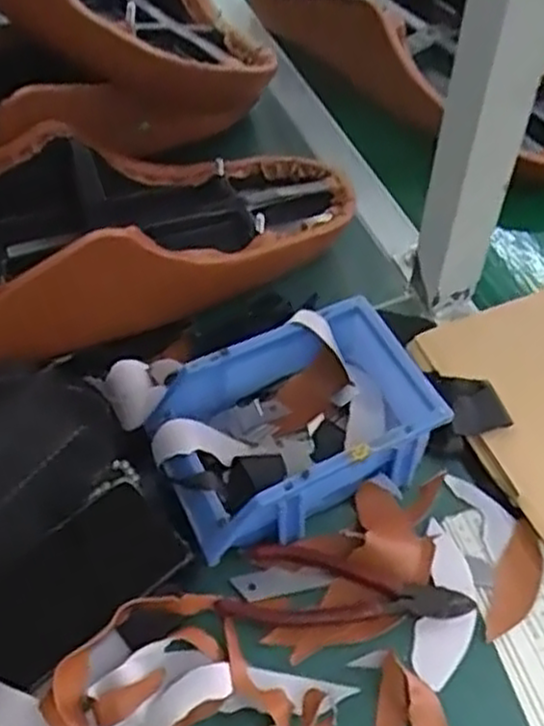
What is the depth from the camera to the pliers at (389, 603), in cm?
49.6
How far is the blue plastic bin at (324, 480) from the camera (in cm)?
53.5
